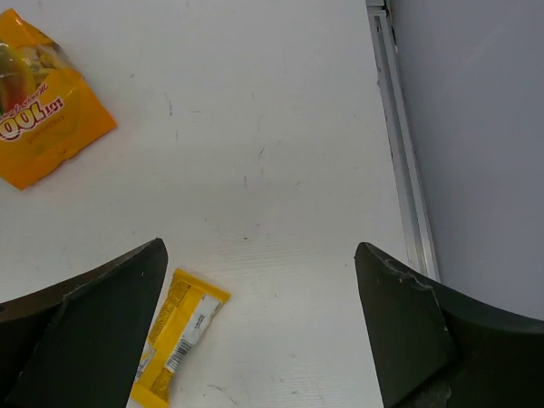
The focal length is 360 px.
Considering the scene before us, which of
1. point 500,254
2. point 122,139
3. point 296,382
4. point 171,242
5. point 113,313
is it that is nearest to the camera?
point 113,313

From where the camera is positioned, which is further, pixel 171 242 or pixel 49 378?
pixel 171 242

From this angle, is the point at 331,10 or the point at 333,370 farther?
the point at 331,10

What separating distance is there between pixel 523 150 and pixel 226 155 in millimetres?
309

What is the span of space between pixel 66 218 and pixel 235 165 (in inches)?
8.01

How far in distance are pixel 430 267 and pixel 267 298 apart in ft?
0.677

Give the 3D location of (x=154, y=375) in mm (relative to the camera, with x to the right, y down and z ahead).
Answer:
(-114, 167, 340)

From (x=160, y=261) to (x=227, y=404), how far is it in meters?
0.290

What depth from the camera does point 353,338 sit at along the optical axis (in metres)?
0.393

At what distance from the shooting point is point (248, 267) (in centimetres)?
40.6

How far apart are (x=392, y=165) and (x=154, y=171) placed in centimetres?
29.6

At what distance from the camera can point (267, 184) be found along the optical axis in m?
0.433

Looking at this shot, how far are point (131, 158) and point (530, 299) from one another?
44.4 cm

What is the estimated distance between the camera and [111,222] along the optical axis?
1.339 feet

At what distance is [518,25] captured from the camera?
31.5 cm

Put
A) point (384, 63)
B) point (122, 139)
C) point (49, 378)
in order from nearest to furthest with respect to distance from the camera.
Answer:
point (49, 378) < point (122, 139) < point (384, 63)

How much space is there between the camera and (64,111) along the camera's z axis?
14.70 inches

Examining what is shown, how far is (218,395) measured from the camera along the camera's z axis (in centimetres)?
36.8

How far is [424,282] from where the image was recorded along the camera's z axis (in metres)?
0.099

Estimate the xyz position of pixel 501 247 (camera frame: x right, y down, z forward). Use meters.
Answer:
(0.229, 0.044, 0.347)

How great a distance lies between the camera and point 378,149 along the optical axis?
45.7 centimetres

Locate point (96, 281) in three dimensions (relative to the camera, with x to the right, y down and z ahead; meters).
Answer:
(-0.048, 0.021, 0.097)
